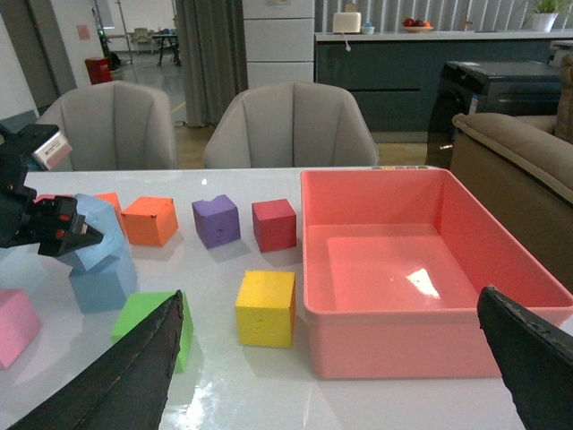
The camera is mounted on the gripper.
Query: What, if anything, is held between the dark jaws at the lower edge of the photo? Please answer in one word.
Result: Nothing
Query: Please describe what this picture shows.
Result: The picture shows a white table with several colored blocks and a large open pinkish-red bin, with a black hand-like device at the left and chairs and a kitchen area behind.
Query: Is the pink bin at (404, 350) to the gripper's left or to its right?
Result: Right
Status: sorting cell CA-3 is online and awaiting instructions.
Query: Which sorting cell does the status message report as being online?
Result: Sorting cell CA-3
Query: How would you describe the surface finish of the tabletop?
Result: The tabletop has a smooth, glossy finish.
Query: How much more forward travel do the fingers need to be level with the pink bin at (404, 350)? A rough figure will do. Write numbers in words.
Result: Sixteen centimetres
